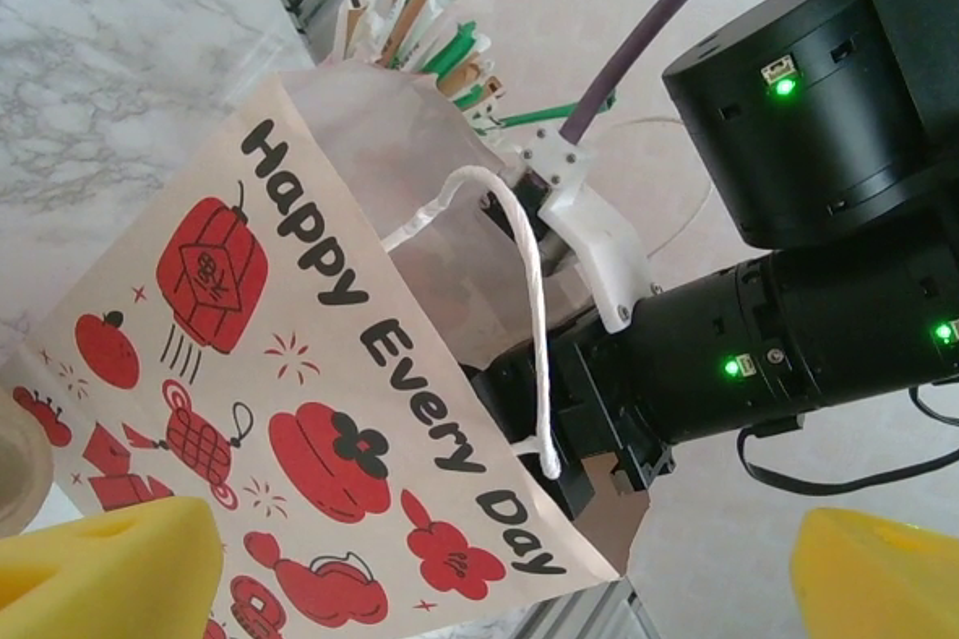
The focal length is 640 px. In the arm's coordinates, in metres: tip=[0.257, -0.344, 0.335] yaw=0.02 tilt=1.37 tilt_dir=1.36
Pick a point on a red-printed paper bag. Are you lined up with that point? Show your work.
Red-printed paper bag: pixel (245, 360)
Where the gripper would land, going straight down: below the image
Gap right in the image: about 0.002 m
Gap up in the image: about 0.115 m
Image right, in the arm's axes = (cos(yaw), sin(yaw)) = (cos(0.02), sin(0.02)) = (1.000, 0.020)
Image up, in the arm's axes = (-sin(yaw), cos(yaw)) = (-0.020, 1.000)
Move = gap right * image right + gap up * image up = 0.002 * (1.000, 0.020) + 0.115 * (-0.020, 1.000) = (0.000, 0.115) m
Target = tip + move = (0.257, -0.344) + (0.000, 0.115) = (0.257, -0.229) m
Length of the move = sqrt(0.000^2 + 0.115^2) = 0.115 m
Lined up (within 0.02 m)? 0.115 >= 0.02, so no
